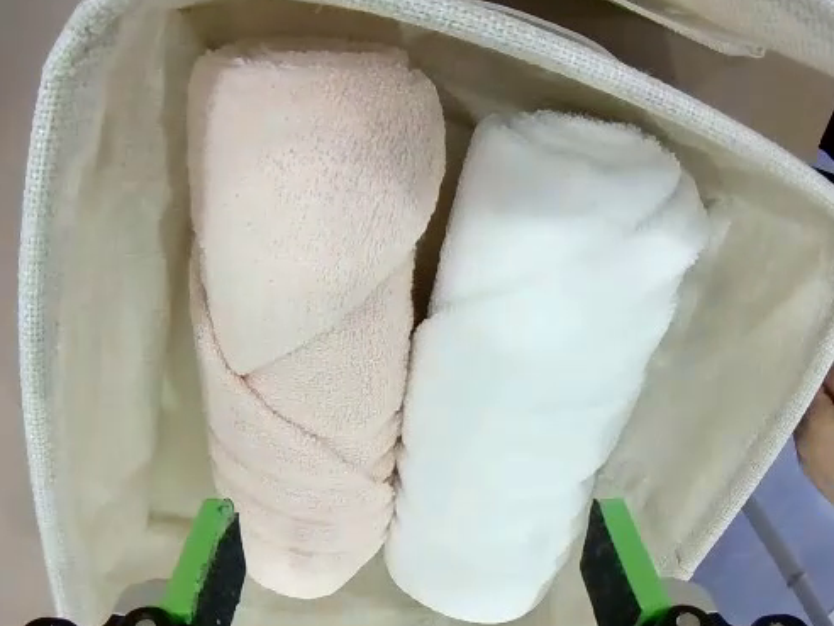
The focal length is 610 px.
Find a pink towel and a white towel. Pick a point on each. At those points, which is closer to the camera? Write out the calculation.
Pink towel: pixel (316, 148), depth ≈ 14.3 cm
White towel: pixel (489, 458), depth ≈ 19.2 cm
Compare the depths: 14.3 < 19.2
Closer to the camera: pink towel
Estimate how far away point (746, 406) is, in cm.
19.6
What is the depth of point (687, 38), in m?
0.213
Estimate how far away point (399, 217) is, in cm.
16.1
